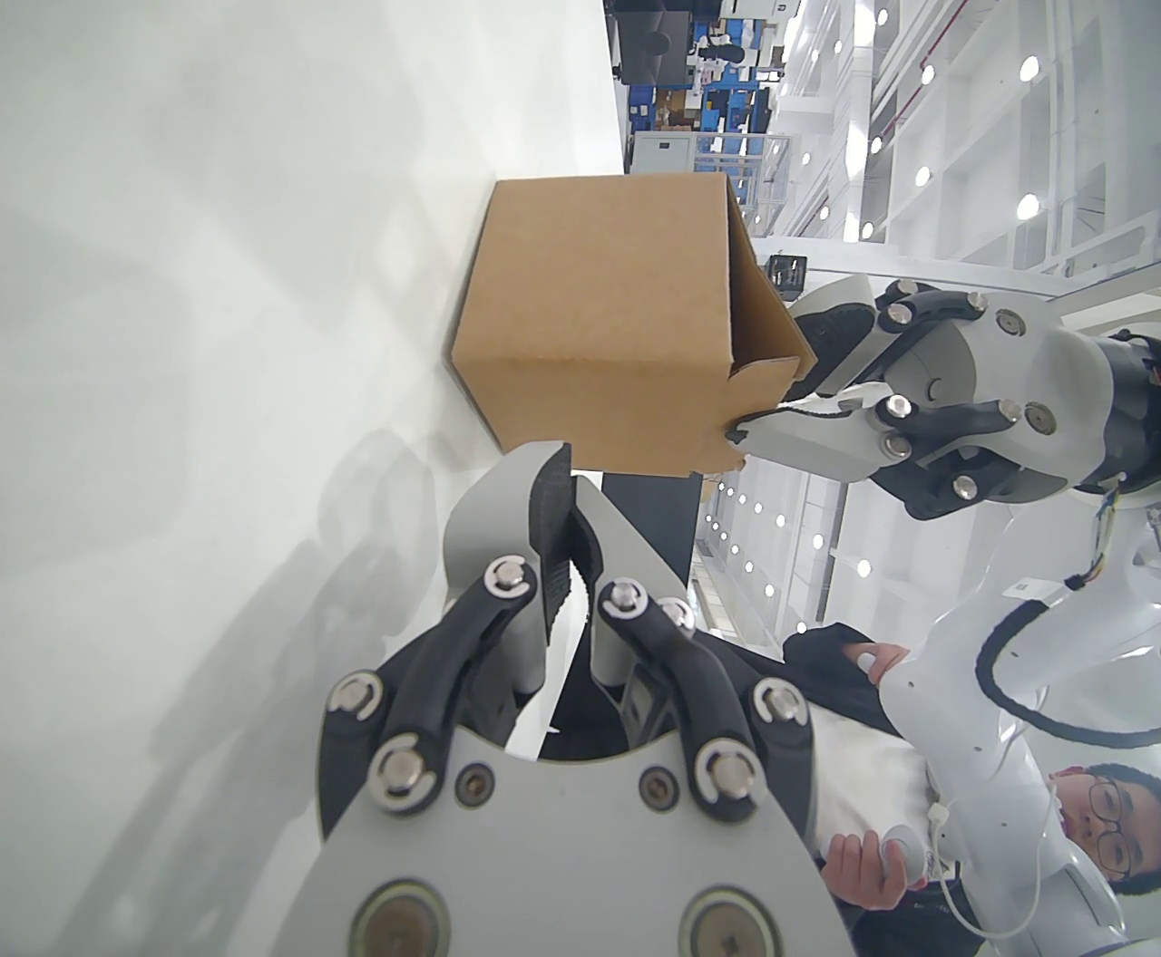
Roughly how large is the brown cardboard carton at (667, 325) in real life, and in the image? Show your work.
True span ~ 10.3 cm
Endpoints: (456, 332), (792, 321)
Span in pixels = sqrt((792 - 456)**2 + (332 - 321)**2) = 336 px
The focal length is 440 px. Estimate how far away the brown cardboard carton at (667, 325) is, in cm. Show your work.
Depth = focal length * true span / span in pixels = 440 * 10.3 / 336 = 13.5 cm
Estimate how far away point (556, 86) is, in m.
0.22
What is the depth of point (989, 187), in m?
3.66
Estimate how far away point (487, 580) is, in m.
0.08
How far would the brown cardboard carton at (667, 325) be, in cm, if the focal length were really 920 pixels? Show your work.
Depth = focal length * true span / span in pixels = 920 * 10.3 / 336 = 28.2 cm
